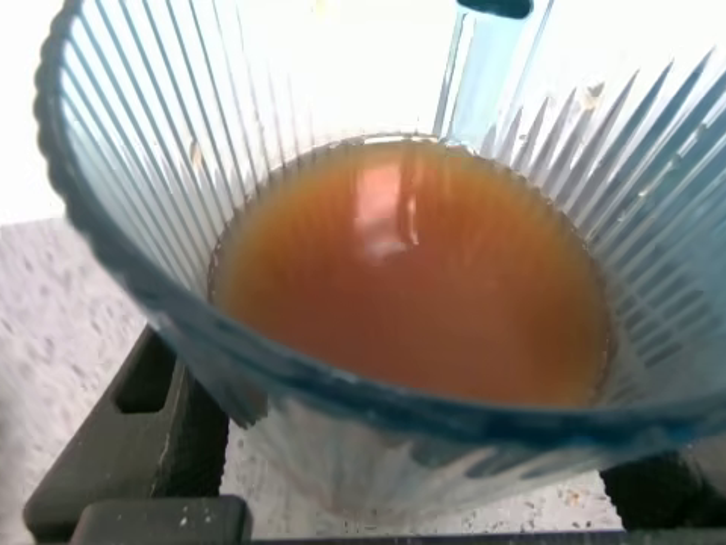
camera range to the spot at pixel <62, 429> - 20.1cm.
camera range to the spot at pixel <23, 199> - 26.0cm.
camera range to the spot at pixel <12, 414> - 20.4cm.
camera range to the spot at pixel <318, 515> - 18.3cm.
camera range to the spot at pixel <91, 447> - 7.1cm.
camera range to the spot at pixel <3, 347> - 22.1cm.
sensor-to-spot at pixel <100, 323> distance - 22.9cm.
